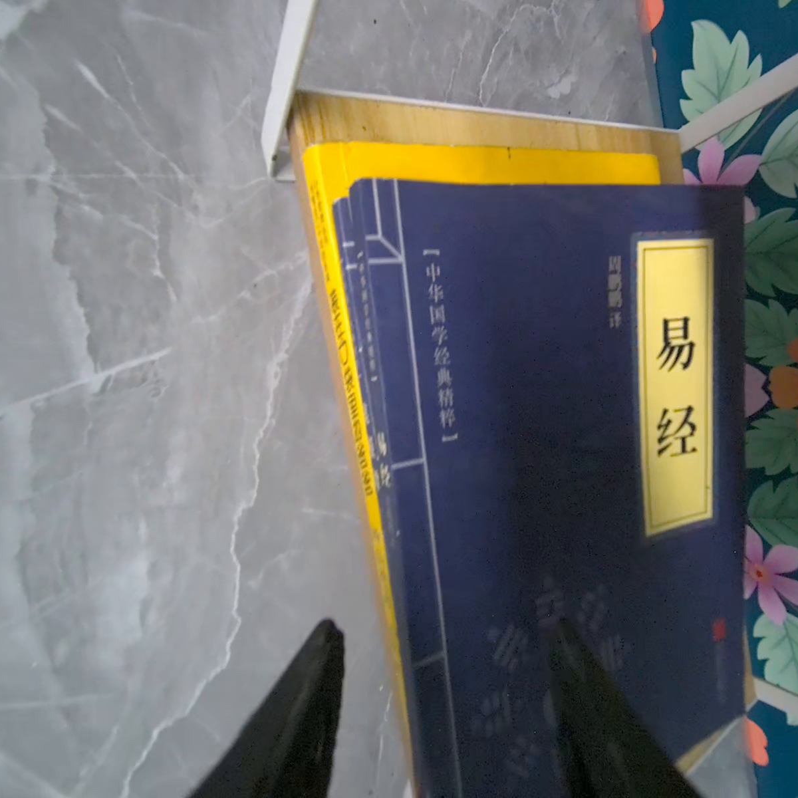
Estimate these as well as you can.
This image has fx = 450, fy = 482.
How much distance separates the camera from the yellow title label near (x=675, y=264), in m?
approx. 0.148 m
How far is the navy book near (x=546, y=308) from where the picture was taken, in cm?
approx. 13.5 cm
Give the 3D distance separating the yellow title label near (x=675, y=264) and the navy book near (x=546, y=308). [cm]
approx. 4.9 cm
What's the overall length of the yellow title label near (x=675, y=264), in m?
approx. 0.092 m
